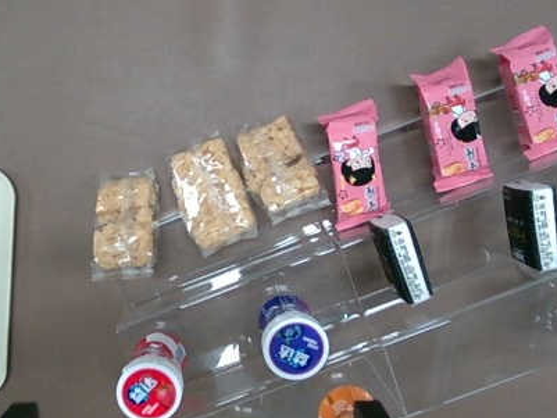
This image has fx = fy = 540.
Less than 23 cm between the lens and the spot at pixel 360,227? no
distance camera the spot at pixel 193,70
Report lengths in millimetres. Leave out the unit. 579
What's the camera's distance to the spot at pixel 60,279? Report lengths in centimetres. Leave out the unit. 58.7
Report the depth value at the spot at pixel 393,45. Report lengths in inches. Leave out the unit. 23.5
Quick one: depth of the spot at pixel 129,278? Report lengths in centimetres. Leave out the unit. 59.2
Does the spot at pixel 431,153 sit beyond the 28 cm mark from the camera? yes
